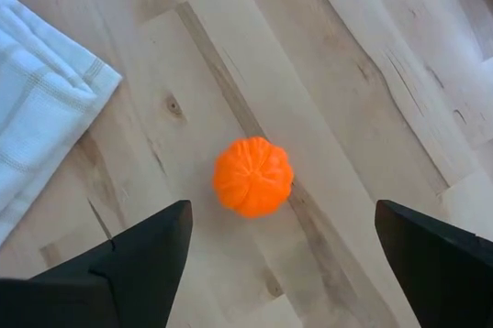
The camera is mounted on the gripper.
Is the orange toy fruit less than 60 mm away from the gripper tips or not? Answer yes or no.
No.
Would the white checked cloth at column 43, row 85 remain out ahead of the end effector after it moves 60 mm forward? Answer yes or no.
Yes.
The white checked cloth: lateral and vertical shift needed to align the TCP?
Slide 139 mm left and 37 mm up.
